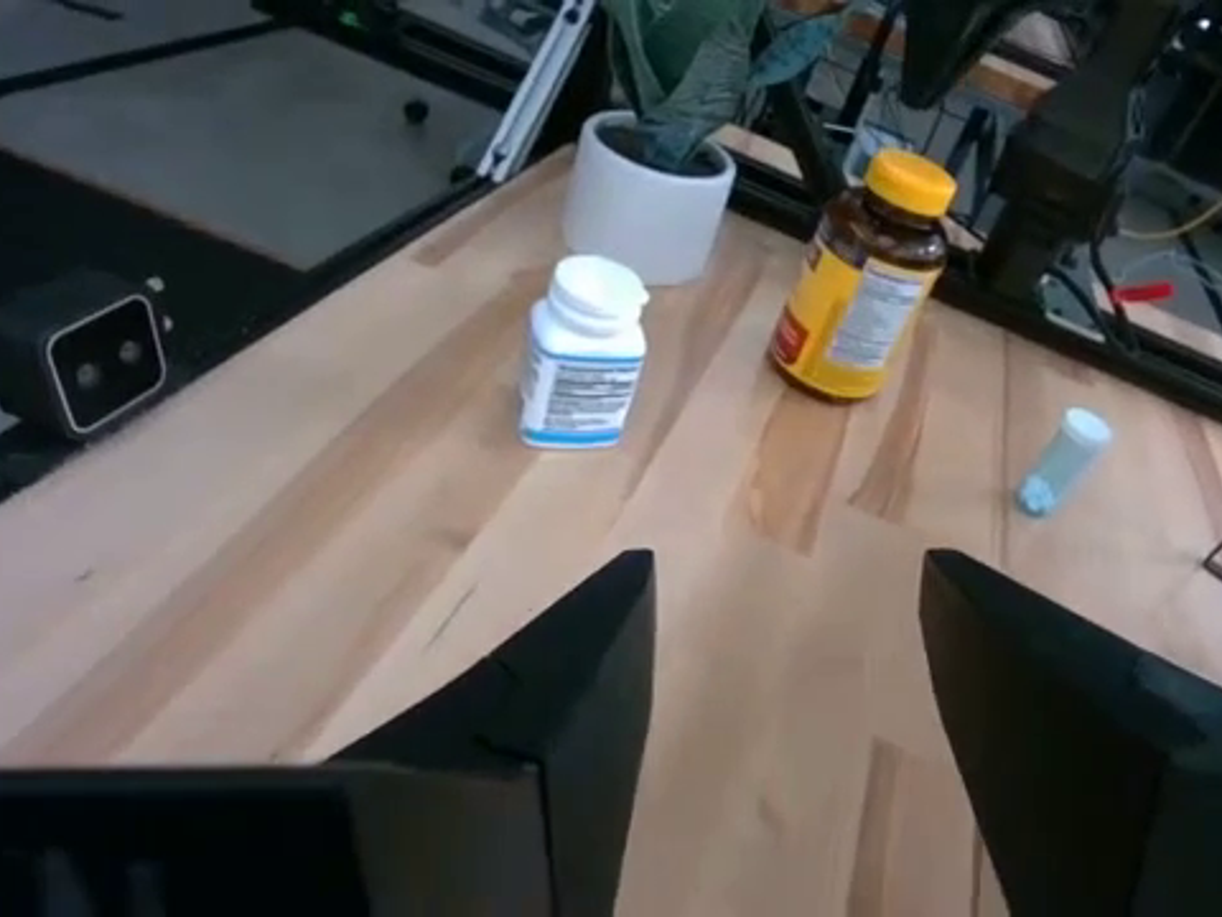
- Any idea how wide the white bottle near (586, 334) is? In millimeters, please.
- 50mm wide.
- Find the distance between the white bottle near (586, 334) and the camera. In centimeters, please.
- Somewhere near 35.9cm.
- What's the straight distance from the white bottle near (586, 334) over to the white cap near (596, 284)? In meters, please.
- Best guess: 0.023m.
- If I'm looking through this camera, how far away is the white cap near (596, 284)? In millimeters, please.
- 360mm, roughly.
